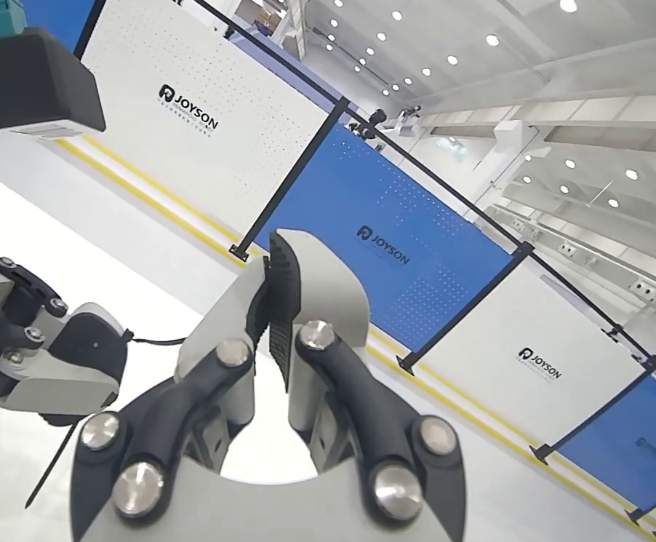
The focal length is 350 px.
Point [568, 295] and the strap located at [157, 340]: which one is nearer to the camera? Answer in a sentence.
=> Pretty sure it's the strap located at [157, 340].
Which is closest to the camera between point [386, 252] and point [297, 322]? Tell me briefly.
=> Point [297, 322].
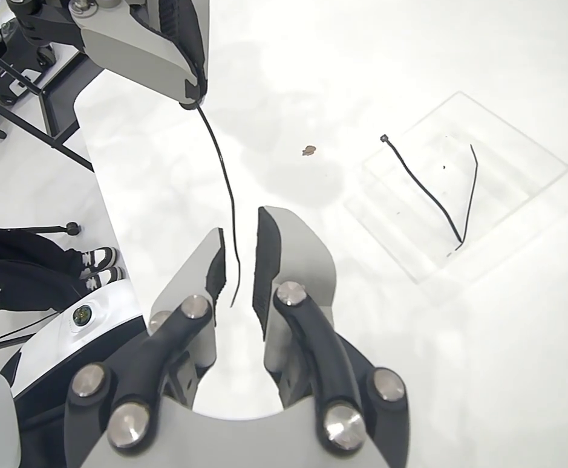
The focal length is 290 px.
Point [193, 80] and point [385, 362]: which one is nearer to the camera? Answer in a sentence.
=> Pretty sure it's point [193, 80].
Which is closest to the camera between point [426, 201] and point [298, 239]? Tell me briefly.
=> Point [298, 239].
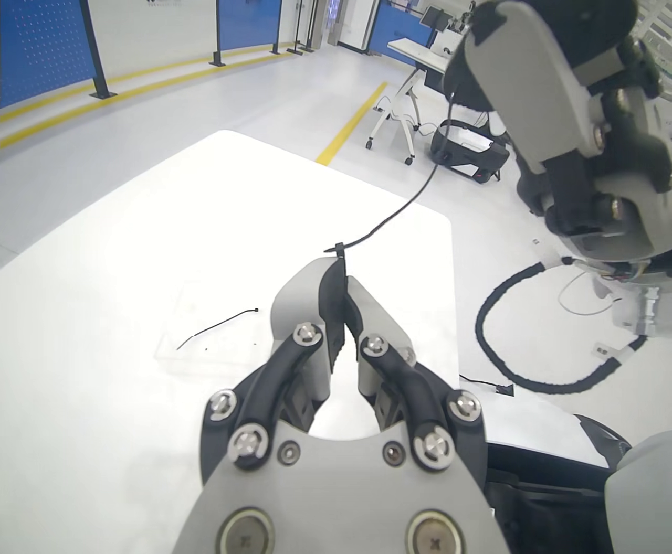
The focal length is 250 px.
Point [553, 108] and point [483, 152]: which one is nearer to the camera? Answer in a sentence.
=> Pretty sure it's point [553, 108].
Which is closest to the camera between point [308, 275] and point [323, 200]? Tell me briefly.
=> Point [308, 275].
